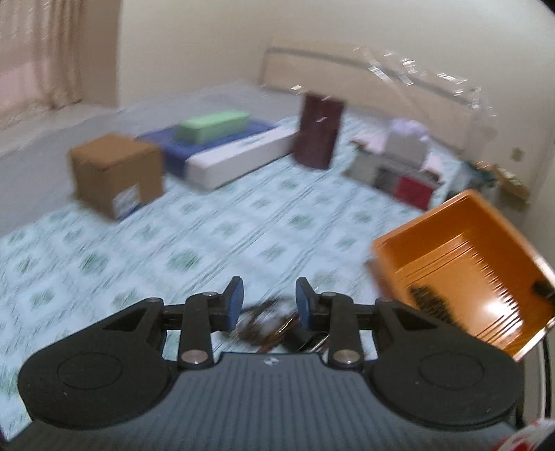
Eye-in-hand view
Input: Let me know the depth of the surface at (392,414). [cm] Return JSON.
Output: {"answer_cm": 4}
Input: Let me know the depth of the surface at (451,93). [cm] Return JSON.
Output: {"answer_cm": 119}
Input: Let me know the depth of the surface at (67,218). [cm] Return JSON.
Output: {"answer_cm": 36}
